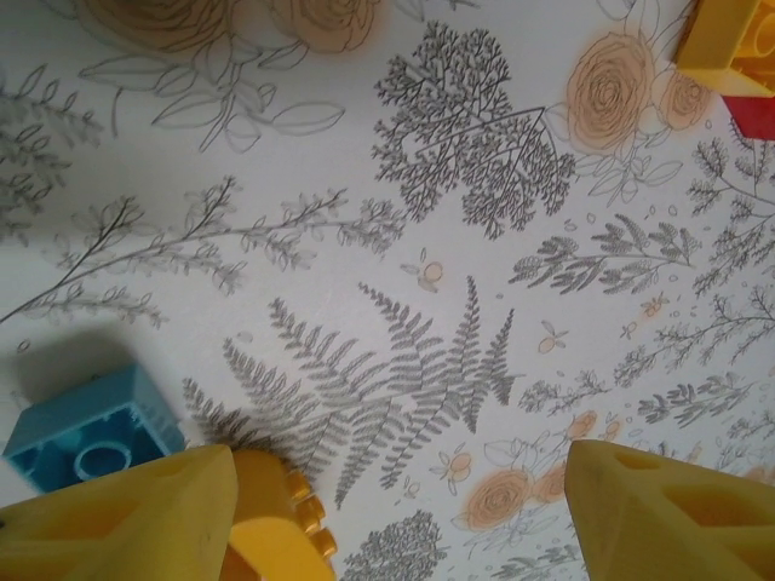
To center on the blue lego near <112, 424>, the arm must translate left.
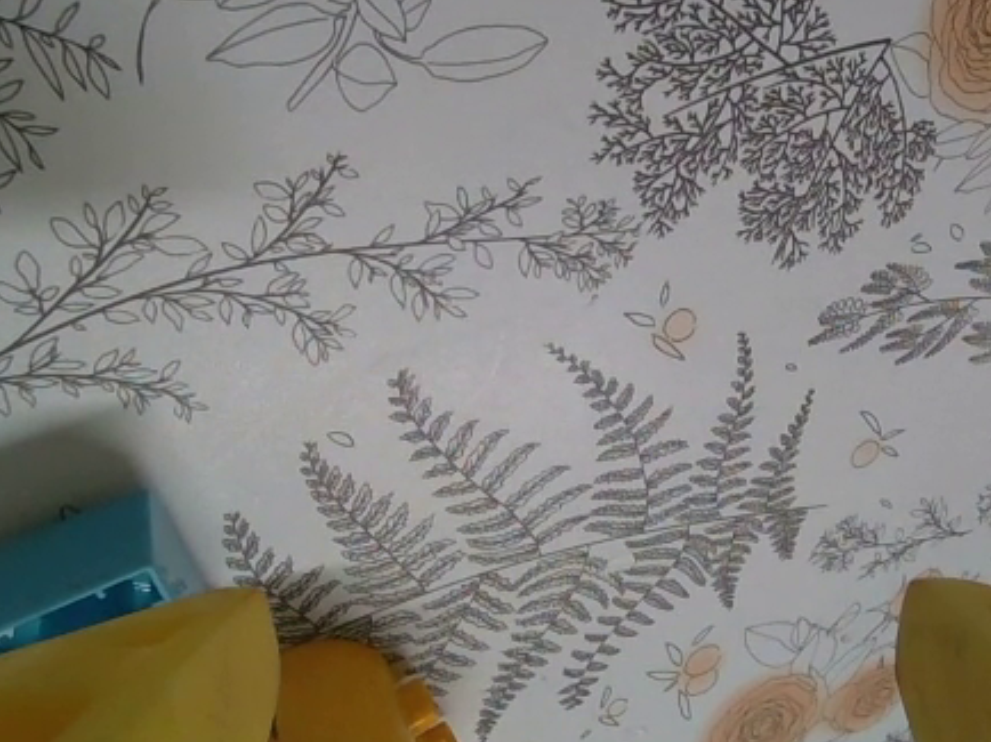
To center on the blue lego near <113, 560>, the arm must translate left.
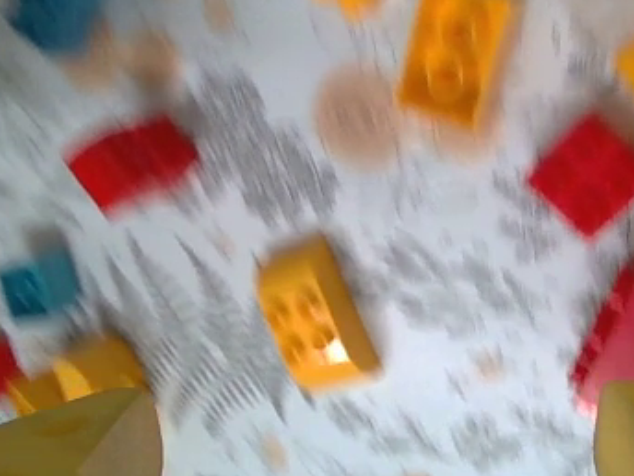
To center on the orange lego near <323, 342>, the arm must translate left.
